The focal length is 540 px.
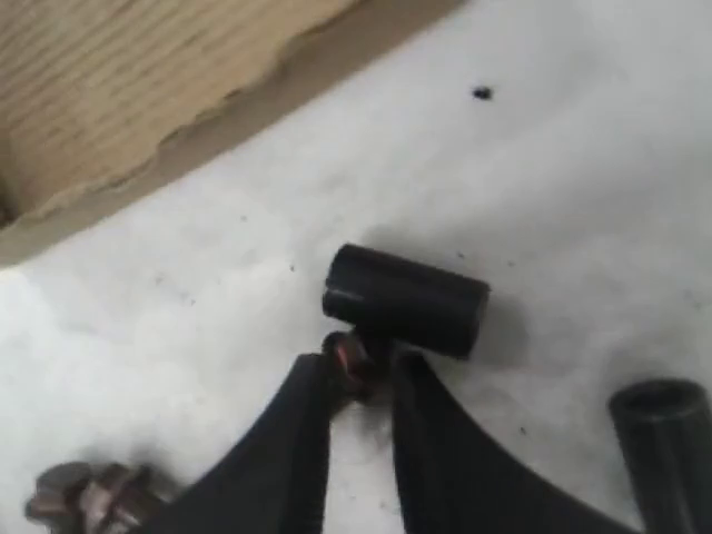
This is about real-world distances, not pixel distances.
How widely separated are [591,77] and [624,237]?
0.035 meters

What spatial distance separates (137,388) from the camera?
0.519ft

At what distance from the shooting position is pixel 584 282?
12.1cm

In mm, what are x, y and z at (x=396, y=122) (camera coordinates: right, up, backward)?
(9, 28, -128)

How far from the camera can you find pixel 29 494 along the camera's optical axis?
17.4cm

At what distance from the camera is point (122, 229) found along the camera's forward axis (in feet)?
0.504

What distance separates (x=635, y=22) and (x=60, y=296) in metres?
0.164

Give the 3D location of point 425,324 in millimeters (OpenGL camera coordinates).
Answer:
(14, -16, -111)

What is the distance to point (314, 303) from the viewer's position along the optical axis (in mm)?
140

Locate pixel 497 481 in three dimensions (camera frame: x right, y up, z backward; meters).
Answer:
(0.018, -0.031, -0.072)

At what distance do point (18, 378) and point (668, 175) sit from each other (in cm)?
18.7

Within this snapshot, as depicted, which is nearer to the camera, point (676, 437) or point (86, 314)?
point (676, 437)

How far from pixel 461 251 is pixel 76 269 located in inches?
4.36

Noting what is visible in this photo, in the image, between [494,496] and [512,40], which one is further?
[512,40]

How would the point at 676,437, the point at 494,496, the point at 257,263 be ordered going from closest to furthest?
the point at 494,496
the point at 676,437
the point at 257,263

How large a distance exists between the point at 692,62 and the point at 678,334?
0.183 feet

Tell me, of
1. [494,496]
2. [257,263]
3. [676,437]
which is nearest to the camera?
[494,496]

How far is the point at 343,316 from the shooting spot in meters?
0.118

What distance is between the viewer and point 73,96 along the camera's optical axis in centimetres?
15.0

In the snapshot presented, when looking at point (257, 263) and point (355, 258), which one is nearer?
point (355, 258)

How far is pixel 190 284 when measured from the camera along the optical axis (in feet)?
0.490

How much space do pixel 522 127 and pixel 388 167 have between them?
0.102ft

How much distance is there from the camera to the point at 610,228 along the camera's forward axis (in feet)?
0.388
